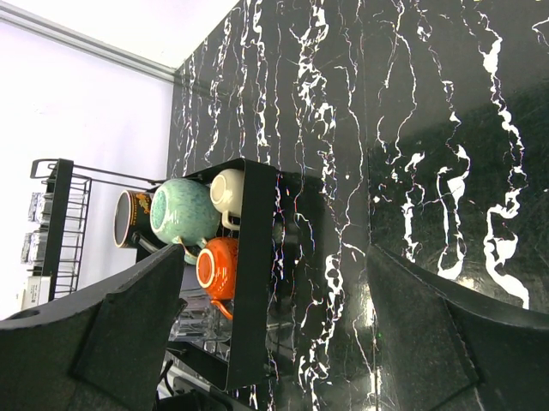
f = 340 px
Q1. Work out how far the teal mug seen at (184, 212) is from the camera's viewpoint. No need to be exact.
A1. 49 cm

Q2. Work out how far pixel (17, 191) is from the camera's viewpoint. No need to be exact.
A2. 69 cm

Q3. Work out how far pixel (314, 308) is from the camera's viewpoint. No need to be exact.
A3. 39 cm

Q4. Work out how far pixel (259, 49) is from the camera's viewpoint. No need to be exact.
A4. 56 cm

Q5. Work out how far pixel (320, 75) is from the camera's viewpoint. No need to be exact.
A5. 44 cm

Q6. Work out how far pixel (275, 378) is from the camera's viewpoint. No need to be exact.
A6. 43 cm

